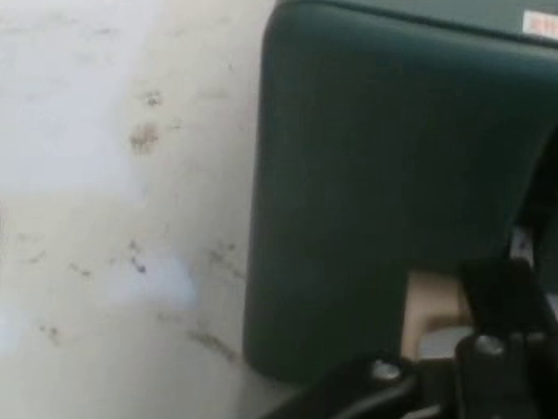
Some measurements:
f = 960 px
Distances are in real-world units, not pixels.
Point (344, 155) and point (557, 53) sit about 50 mm from each other.
Between point (197, 245) and point (344, 155), the nearer to the camera turns out to be point (344, 155).
The depth at point (557, 53) is 178 mm.
The vector from point (133, 0) to point (197, 245) has a length of 128 mm.
Comparing how far point (272, 167) and point (162, 242) are from the camera, the farther is point (162, 242).
